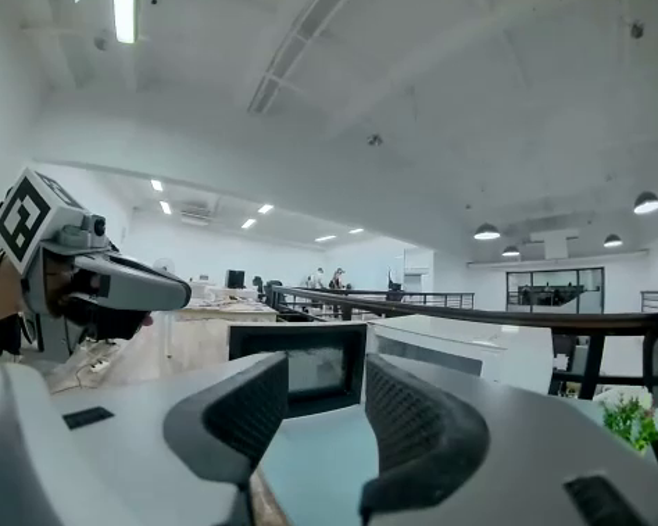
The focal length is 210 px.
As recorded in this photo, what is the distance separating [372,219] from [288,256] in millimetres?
4256

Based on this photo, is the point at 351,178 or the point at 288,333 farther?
the point at 351,178

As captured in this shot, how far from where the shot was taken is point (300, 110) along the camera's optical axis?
2573mm

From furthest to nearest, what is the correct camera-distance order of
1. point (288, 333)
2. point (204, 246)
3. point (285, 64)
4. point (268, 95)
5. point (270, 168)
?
point (204, 246) → point (270, 168) → point (268, 95) → point (285, 64) → point (288, 333)

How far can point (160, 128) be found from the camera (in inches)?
75.02

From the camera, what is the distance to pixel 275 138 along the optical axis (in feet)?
8.707

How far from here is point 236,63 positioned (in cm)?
169.2

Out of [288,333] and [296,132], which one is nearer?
[288,333]

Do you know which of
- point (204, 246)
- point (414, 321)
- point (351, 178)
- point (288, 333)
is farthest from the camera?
point (204, 246)

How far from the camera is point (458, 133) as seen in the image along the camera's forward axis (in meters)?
2.689

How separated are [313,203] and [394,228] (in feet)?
6.024

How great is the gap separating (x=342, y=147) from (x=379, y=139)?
3.508ft

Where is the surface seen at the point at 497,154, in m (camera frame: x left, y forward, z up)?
(-3.037, 2.876, 1.897)

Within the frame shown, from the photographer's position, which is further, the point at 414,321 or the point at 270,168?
the point at 270,168

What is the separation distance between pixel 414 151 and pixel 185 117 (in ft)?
11.884

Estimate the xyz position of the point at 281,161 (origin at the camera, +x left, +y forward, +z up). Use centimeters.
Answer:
(68.5, 274.8, 144.3)

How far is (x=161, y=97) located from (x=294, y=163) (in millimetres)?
2106

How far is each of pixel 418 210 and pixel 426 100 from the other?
2.426 meters

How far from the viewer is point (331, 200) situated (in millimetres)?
3244

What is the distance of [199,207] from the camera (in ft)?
19.526

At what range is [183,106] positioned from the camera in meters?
1.988

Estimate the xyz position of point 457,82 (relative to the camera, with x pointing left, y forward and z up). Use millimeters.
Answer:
(-1634, 1858, 2245)

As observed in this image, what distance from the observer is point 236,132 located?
2.381m
